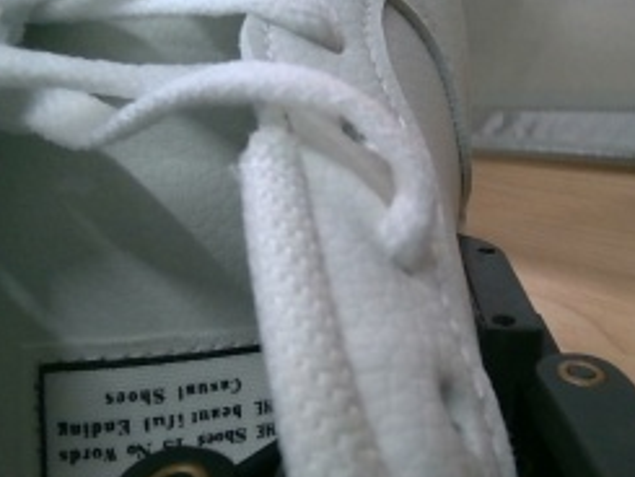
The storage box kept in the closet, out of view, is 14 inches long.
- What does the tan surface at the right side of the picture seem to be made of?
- It seems to be made of wood.
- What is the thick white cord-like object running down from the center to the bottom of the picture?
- A shoelace
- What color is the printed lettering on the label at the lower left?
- Black
- hey which is further back, the spot at column 631, row 32 or the spot at column 63, row 3
- The spot at column 631, row 32, I'd say.
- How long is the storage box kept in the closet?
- The storage box is 14 inches long.
- What's the depth of the tongue label at column 161, row 405 in this frame?
- 10.0 centimetres from the camera.
